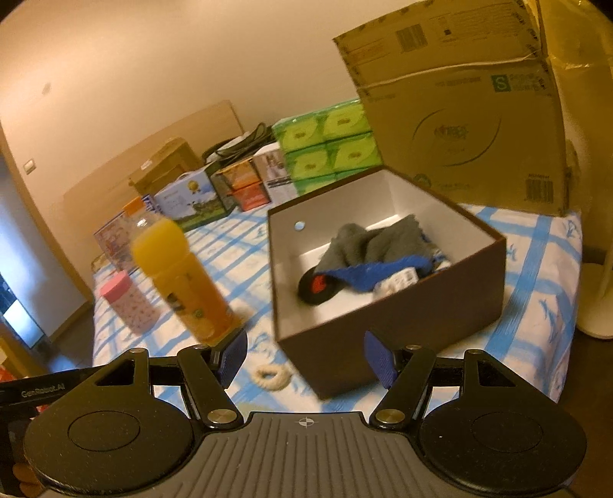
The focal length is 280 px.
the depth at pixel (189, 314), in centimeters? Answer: 41 cm.
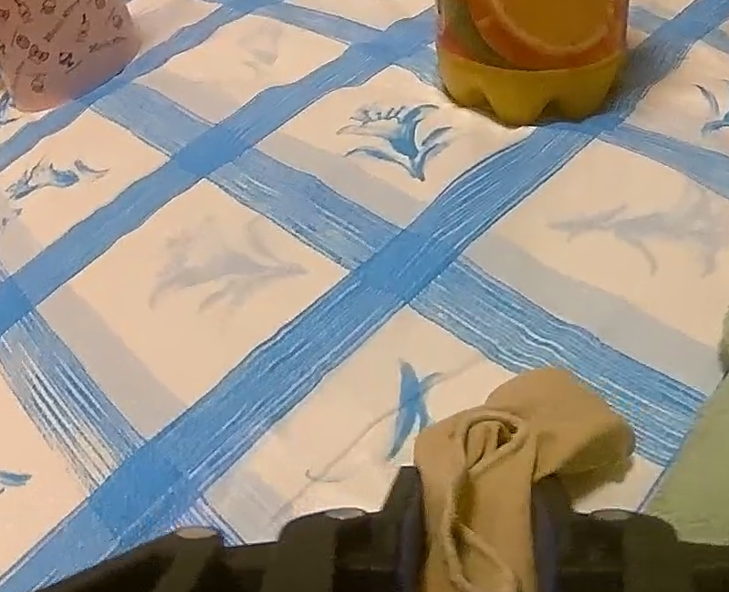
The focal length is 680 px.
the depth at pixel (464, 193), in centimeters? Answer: 25 cm.
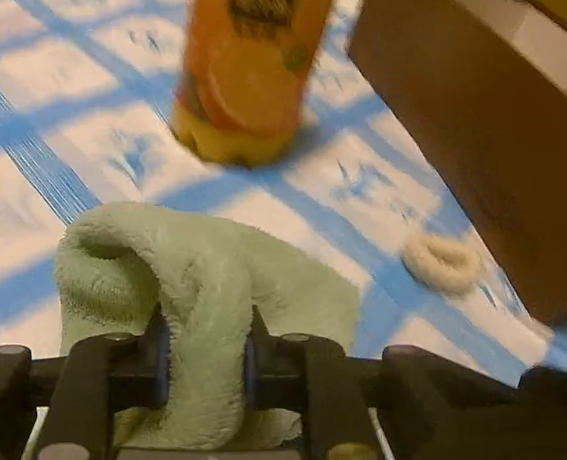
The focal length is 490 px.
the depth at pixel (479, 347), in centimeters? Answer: 26 cm.
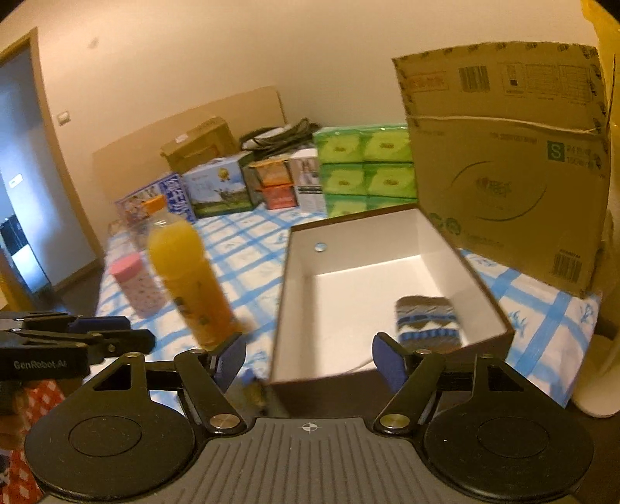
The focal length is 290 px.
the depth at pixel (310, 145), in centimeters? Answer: 153 cm.
